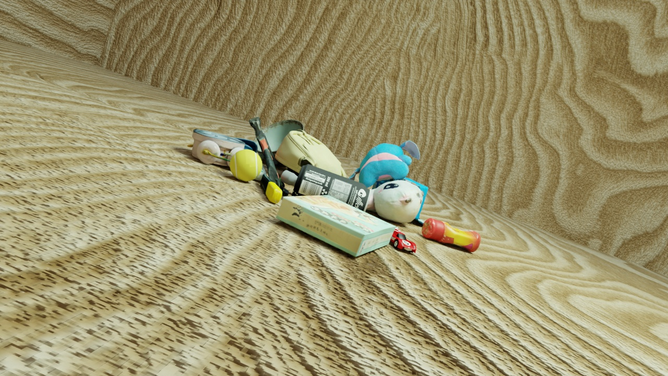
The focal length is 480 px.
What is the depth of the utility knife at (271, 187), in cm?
94.3
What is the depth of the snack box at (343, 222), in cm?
79.5
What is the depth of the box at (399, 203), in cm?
133.5
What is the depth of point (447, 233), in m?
1.085
